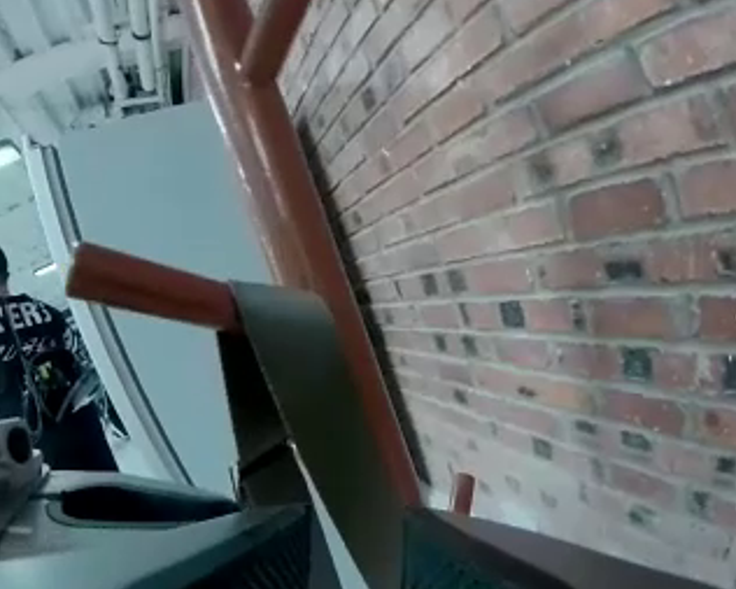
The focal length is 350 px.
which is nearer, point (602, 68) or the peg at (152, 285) The peg at (152, 285).
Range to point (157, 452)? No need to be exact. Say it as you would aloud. Sixty centimetres.
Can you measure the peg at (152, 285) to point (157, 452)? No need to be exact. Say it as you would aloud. Sixty-eight centimetres.
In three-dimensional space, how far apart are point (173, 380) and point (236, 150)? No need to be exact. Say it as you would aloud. Sixty-two centimetres.
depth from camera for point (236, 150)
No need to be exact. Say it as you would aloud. Fifteen centimetres.
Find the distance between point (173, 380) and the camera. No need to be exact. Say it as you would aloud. Sixty-two centimetres.
